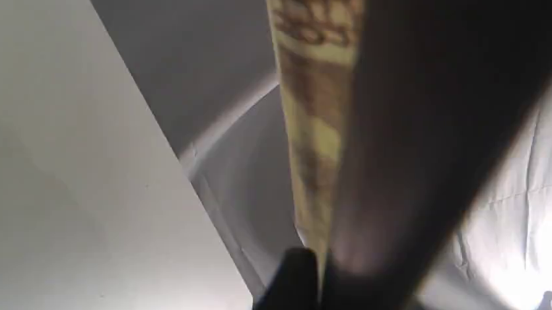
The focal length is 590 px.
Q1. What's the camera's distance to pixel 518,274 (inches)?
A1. 91.9 inches

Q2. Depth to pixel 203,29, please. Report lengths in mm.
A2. 1301 millimetres

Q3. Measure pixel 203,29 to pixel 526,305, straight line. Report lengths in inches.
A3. 77.6 inches

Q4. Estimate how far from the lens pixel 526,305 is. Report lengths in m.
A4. 2.524 metres

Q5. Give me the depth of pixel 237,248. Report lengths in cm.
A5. 183.3 centimetres

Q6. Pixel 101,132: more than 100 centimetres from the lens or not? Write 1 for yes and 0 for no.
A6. 0

